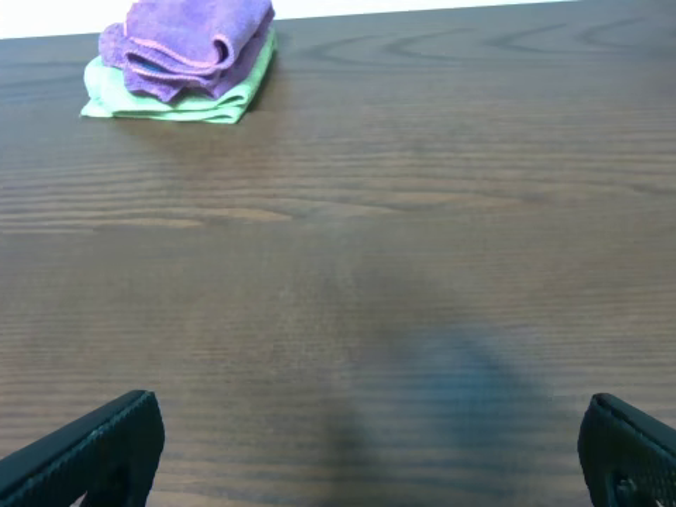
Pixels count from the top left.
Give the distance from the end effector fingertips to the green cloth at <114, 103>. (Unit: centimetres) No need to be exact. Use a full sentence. The separation between the fingertips and the green cloth at <114, 103> measures 41 cm.
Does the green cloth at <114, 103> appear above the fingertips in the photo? Yes.
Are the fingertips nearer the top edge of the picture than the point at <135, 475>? Yes.
